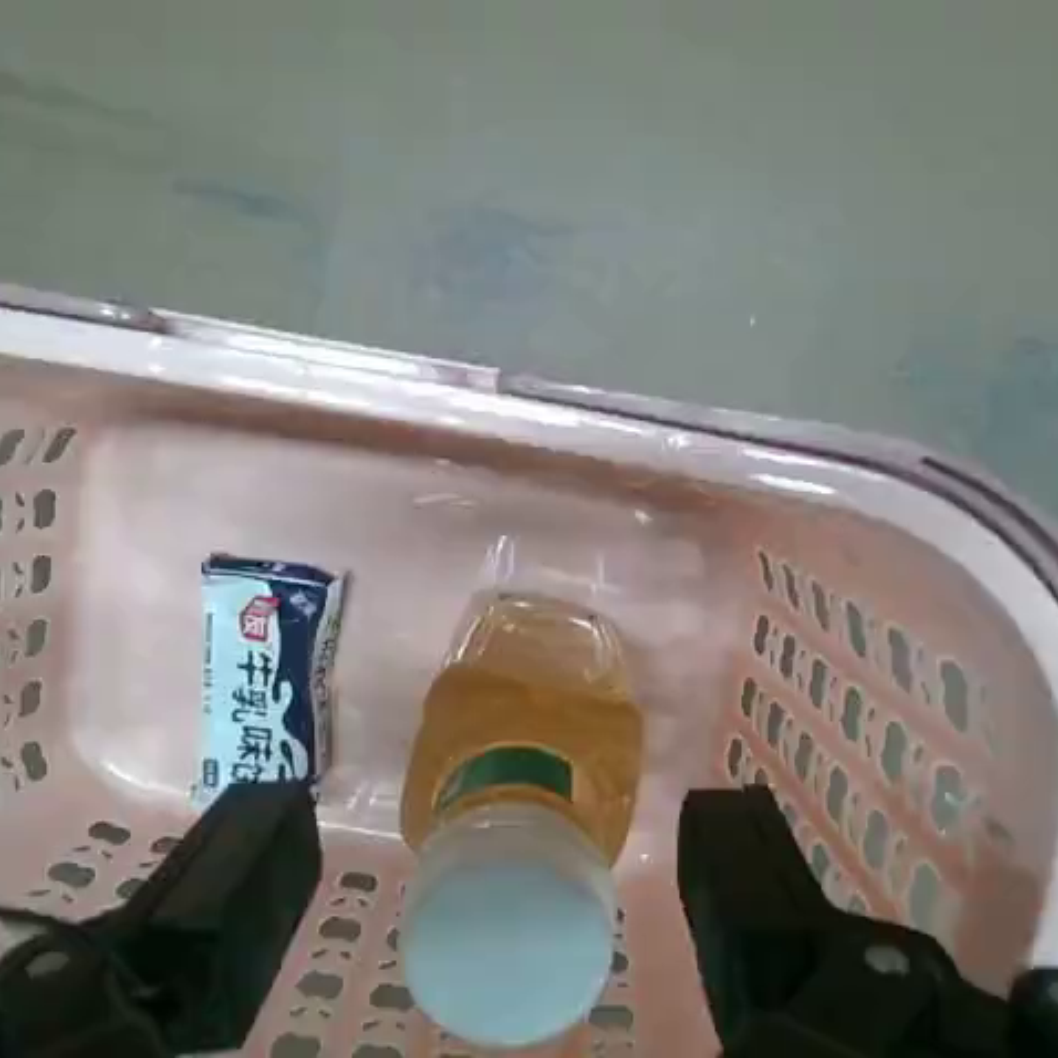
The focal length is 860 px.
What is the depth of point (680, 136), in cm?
28.6
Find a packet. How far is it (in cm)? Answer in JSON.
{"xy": [264, 700], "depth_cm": 28.9}
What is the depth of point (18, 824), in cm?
27.7
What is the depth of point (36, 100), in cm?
28.3
